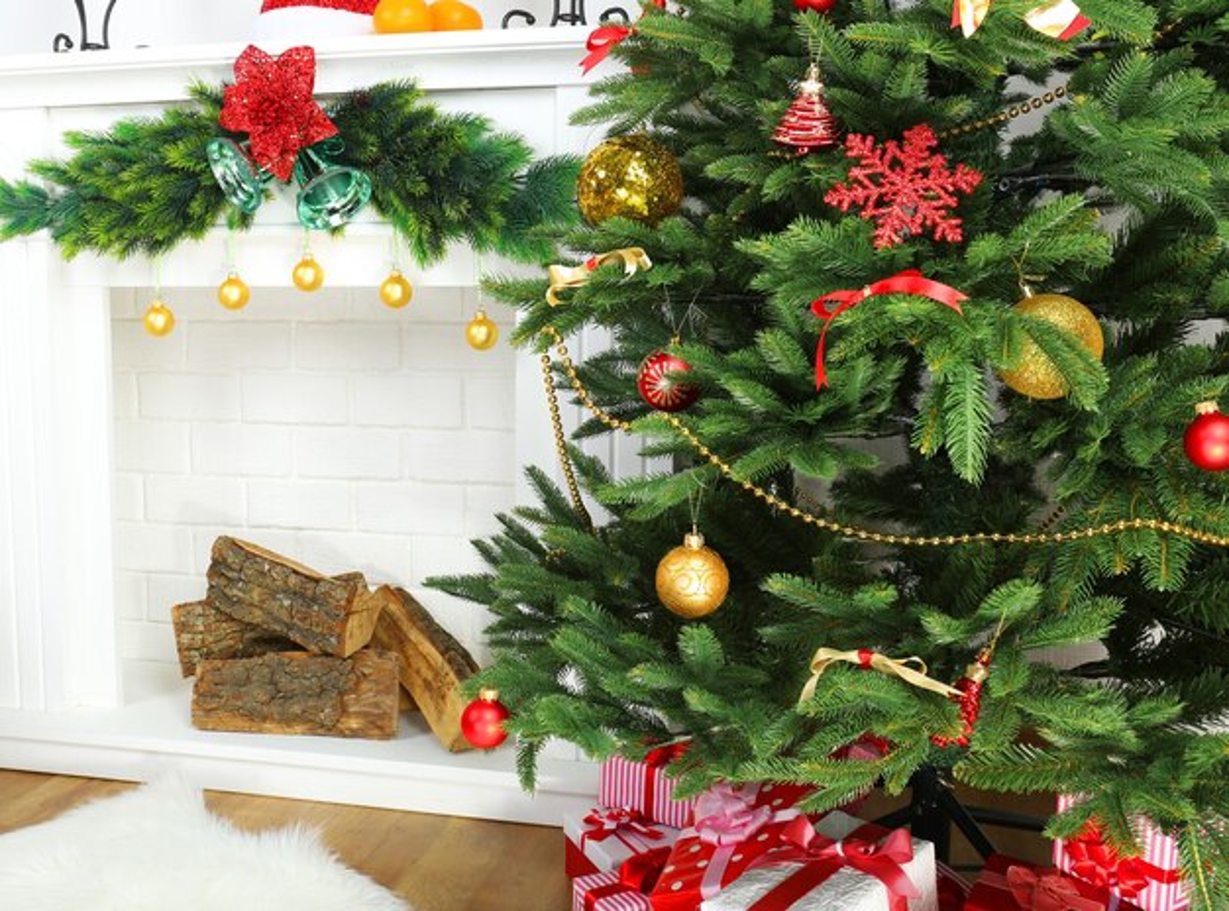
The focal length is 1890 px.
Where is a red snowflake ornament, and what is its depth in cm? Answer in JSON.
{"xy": [904, 187], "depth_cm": 181.7}
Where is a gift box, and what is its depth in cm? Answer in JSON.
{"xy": [611, 839], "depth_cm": 235.0}
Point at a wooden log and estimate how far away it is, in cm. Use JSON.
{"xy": [299, 694], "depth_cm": 283.8}
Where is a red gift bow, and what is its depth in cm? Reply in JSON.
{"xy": [878, 287], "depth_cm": 175.7}
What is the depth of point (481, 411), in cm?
308.4
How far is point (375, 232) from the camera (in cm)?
263.2
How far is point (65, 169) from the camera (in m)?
2.68
